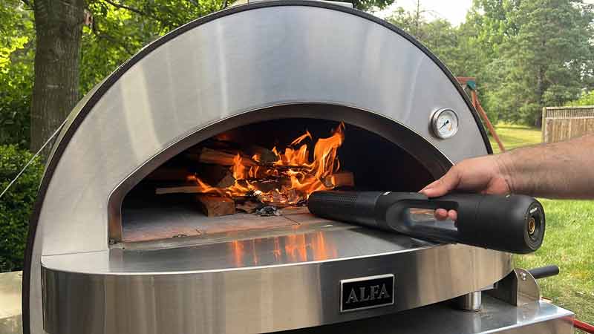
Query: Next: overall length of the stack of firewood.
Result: 41 cm
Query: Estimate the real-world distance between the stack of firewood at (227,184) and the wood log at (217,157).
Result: 6 cm
